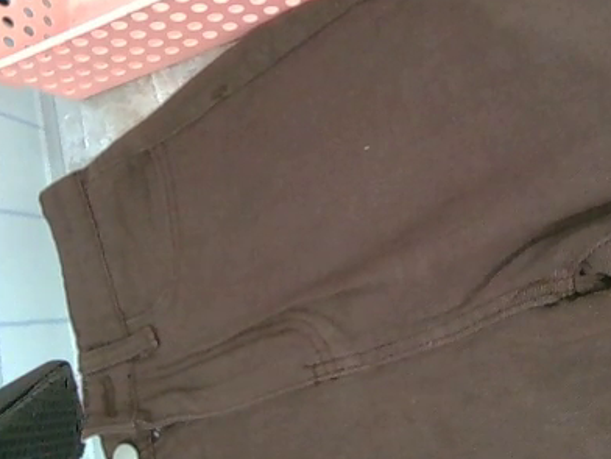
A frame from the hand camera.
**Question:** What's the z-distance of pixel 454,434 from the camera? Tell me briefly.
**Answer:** It's roughly 31.4 centimetres from the lens.

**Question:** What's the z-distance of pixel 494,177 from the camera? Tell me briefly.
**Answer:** Its depth is about 31.5 centimetres.

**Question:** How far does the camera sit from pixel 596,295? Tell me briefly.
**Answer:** Its depth is about 28.8 centimetres.

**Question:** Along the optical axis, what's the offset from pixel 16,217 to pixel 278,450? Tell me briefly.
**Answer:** Looks like -12.5 centimetres.

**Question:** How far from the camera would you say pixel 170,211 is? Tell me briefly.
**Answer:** Roughly 41.0 centimetres from the viewpoint.

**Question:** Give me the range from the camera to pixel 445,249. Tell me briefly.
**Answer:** That's 32.4 centimetres.

